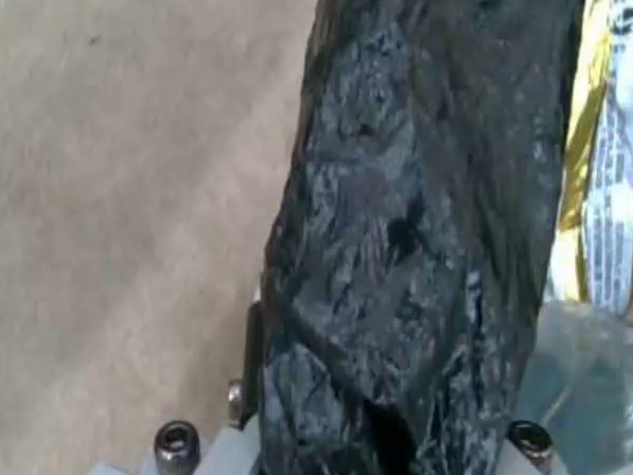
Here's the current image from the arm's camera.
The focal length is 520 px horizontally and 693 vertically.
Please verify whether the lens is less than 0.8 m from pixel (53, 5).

Yes

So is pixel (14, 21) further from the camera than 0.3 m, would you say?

Yes

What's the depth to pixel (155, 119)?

0.415 m

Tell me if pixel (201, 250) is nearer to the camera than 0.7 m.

Yes

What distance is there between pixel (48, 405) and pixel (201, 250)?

0.140 m

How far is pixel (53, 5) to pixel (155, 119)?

0.109 m

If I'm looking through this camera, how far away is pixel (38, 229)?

0.372 m

